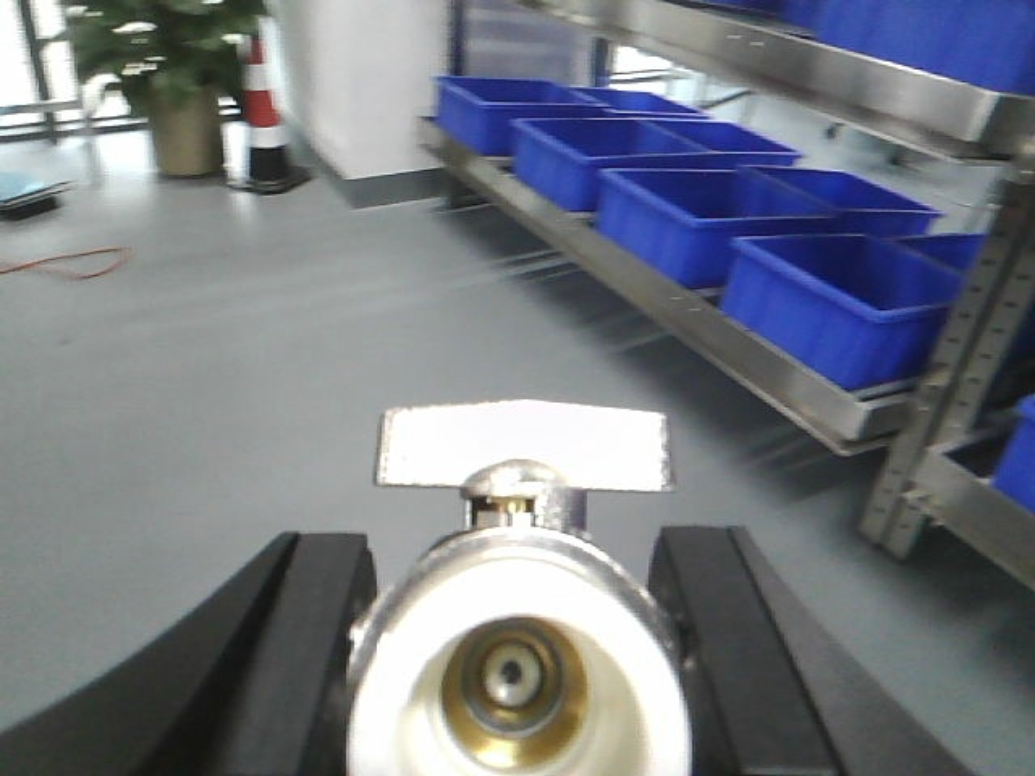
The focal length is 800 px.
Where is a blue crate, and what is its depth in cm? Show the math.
Location: (676, 219)
Endpoints: (597, 226), (820, 232)
Span in the image = sqrt((820 - 597)^2 + (232 - 226)^2) = 223 px
Physical span: about 53.5 cm
Distance = focal length * physical span / span in the image = 800 * 53.5 / 223 = 191.9 cm
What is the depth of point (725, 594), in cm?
10.2
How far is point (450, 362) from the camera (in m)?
2.130
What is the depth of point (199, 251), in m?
2.643
